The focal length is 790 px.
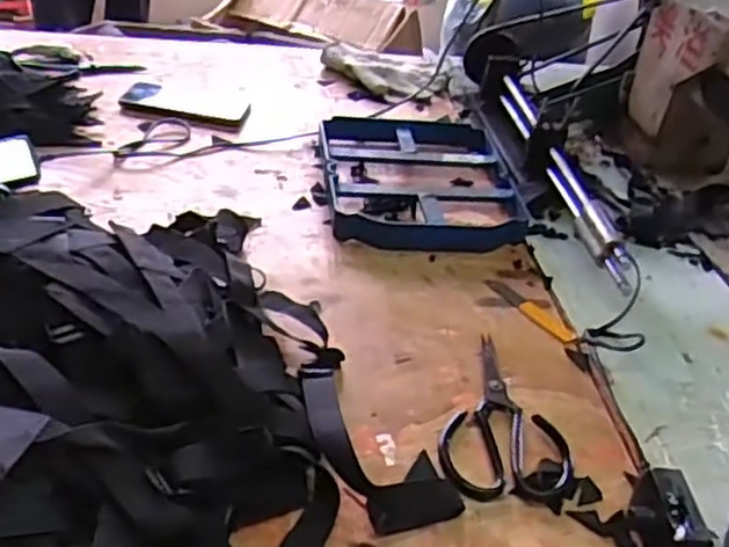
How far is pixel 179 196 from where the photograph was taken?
87.6 cm

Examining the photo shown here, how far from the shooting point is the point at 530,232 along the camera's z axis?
2.945 feet

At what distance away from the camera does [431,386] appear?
0.691 m

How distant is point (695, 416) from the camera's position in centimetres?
68.5

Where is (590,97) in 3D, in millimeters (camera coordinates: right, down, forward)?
(325, -253, 1129)

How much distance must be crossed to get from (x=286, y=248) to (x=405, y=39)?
150.1 centimetres

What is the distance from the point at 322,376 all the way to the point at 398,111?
1.789 ft

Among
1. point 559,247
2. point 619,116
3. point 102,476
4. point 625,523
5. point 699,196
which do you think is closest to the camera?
point 102,476

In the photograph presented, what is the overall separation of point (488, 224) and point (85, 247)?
44.7 centimetres

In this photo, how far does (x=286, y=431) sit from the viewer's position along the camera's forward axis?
585mm

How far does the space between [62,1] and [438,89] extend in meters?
1.400

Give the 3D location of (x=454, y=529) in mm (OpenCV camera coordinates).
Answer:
(66, 187, 575)

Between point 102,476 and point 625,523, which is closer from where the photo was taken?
point 102,476

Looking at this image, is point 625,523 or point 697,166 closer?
point 625,523

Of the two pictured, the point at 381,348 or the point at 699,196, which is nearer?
the point at 381,348

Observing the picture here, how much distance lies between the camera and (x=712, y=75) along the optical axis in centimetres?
90.9

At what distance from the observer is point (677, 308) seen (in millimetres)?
800

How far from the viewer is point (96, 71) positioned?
1.103m

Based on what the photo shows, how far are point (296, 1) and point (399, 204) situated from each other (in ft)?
5.274

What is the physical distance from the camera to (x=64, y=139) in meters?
0.943

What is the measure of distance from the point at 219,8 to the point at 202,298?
1860 millimetres

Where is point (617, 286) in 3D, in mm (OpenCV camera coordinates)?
(254, 13, 786)

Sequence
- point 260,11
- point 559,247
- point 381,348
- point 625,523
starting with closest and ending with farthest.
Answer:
point 625,523, point 381,348, point 559,247, point 260,11
